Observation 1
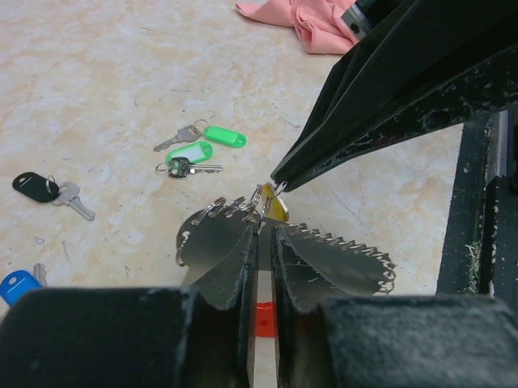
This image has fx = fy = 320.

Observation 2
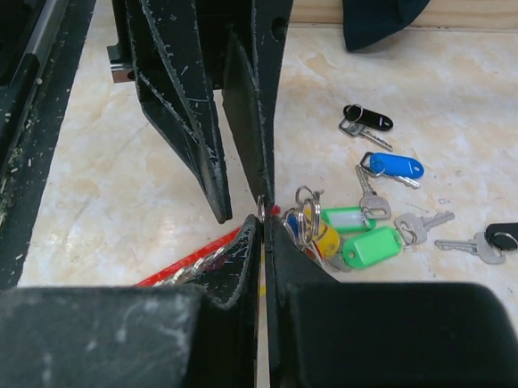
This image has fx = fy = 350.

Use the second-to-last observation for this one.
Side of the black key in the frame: left.
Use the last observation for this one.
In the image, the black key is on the right.
